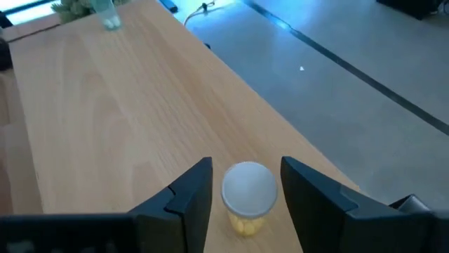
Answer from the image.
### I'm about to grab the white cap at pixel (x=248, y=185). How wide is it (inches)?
Maybe 1.0 in.

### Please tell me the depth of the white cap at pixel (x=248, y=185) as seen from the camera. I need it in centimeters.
Approximately 10.3 cm.

